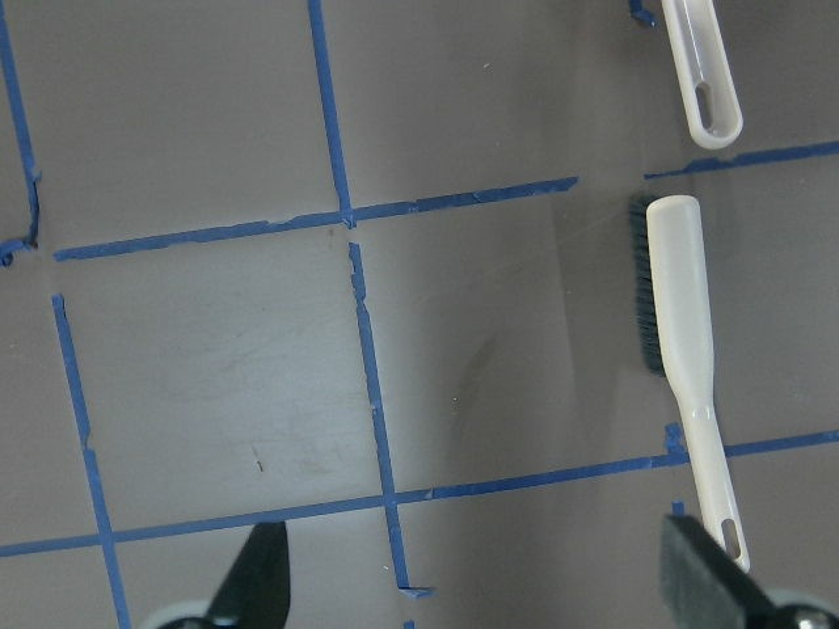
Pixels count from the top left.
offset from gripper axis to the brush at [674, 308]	right 6.5 inches, then up 1.2 inches
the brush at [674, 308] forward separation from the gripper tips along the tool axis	11.1 inches
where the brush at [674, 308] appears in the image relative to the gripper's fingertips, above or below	above
